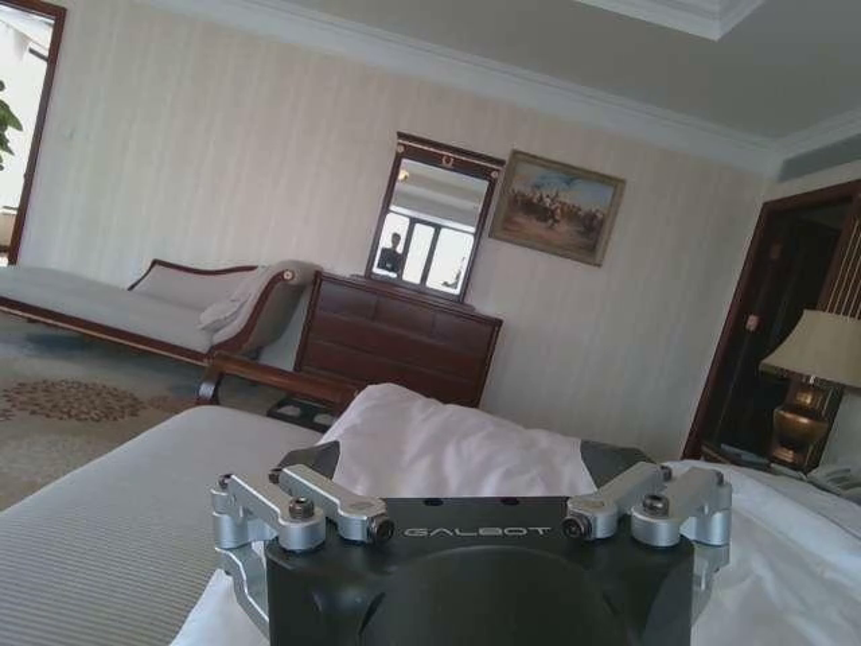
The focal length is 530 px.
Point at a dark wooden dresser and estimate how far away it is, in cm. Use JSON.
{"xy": [371, 333], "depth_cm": 321.4}
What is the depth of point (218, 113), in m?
3.570
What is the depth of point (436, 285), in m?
3.650
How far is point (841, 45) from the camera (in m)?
2.400
